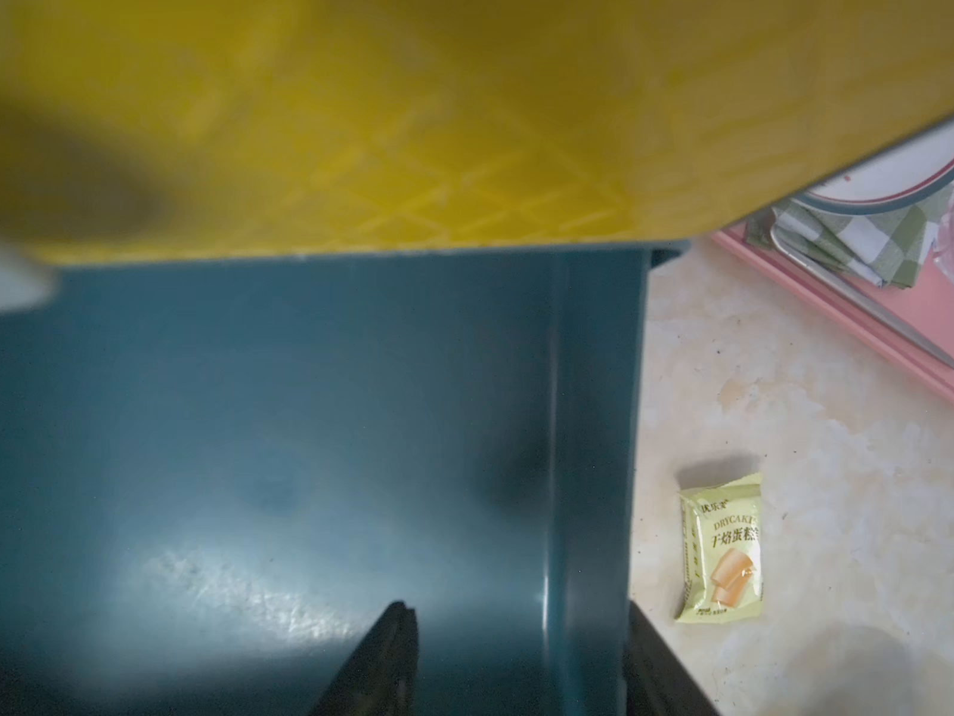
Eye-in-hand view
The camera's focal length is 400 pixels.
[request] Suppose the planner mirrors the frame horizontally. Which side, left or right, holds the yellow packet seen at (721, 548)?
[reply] left
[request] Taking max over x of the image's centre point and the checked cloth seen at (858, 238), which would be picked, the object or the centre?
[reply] the object
